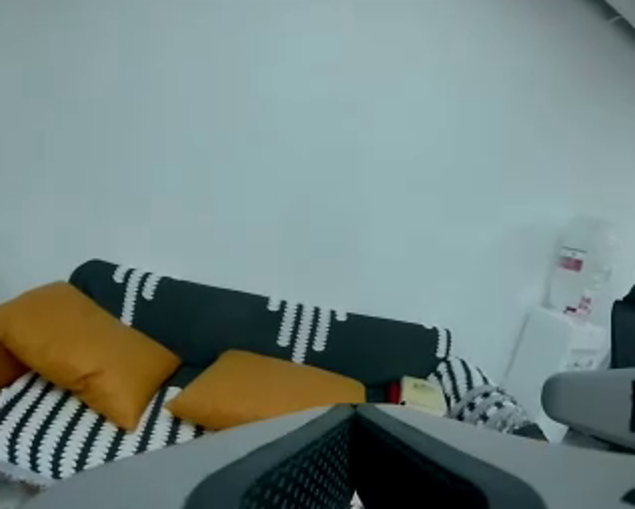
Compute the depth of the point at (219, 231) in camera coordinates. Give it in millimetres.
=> 1100 mm
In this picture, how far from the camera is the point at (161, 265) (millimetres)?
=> 1094 mm
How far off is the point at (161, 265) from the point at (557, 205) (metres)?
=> 1.793 m
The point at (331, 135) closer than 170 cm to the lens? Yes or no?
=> yes
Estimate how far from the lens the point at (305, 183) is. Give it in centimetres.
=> 110.7 cm
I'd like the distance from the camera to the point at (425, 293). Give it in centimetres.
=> 120.8 cm
